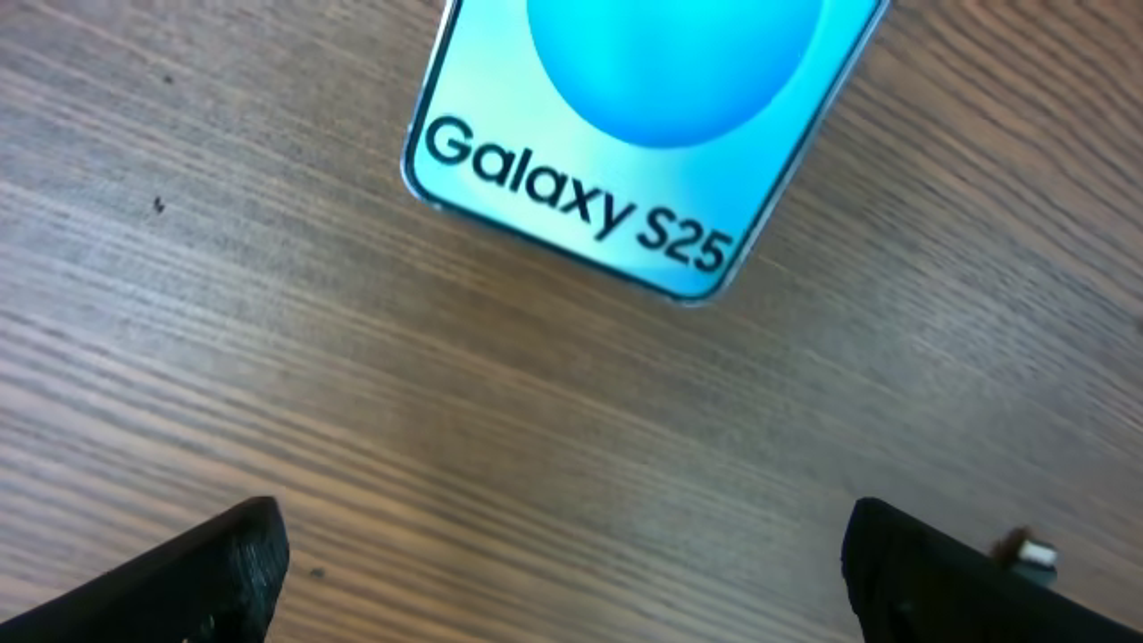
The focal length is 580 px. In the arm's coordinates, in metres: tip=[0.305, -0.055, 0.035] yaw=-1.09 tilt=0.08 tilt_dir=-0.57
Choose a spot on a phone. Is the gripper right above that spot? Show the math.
Phone: at (627, 124)
Spot straight below the gripper: (555, 379)
Error right in the picture ≈ 0.013 m
Error up in the picture ≈ 0.060 m
Picture right, in the arm's axes = (cos(yaw), sin(yaw)) = (cos(-1.09), sin(-1.09)) = (0.462, -0.887)
Picture up, in the arm's axes = (-sin(yaw), cos(yaw)) = (0.887, 0.462)
Move = error right × picture right + error up × picture up = 0.013 × (0.462, -0.887) + 0.060 × (0.887, 0.462) = (0.059, 0.016) m
Target = tip + move = (0.305, -0.055) + (0.059, 0.016) = (0.364, -0.039) m
Distance to move = √(0.059² + 0.016²) = 0.061 m
Lined up (within 0.02 m)? 0.061 ≥ 0.02, so no
